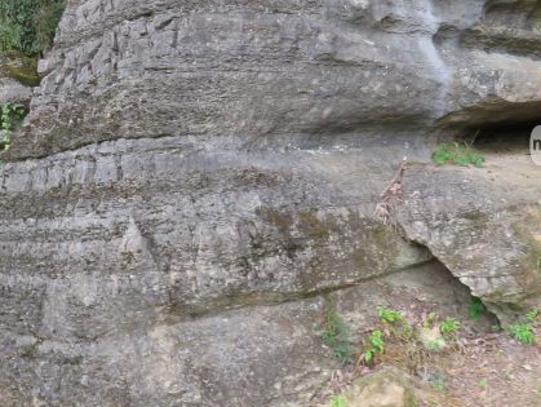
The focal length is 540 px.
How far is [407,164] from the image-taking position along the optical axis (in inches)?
168

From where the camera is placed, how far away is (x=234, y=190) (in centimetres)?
357

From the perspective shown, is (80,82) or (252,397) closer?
(252,397)

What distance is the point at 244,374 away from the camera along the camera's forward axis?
132 inches

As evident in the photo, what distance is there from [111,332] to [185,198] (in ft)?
2.97

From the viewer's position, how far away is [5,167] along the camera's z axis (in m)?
4.69

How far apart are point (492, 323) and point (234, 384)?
6.39 ft

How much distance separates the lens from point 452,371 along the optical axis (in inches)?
145

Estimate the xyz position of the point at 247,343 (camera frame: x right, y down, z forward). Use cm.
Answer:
(-13, 84, 341)

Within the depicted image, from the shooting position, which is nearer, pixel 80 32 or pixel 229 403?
pixel 229 403

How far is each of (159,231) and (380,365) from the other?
169cm

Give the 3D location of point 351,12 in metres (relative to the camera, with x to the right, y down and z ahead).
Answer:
(0.64, -1.51, 4.05)

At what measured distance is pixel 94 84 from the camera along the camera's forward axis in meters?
3.88

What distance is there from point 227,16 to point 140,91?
2.61 feet

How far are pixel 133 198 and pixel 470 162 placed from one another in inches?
113

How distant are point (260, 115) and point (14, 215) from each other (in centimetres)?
212

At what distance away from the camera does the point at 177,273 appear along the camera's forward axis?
3.38 metres

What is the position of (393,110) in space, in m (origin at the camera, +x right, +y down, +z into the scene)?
(1.00, -0.76, 4.26)

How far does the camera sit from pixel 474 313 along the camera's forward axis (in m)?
3.99

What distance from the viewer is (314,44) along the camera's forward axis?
3.84 m
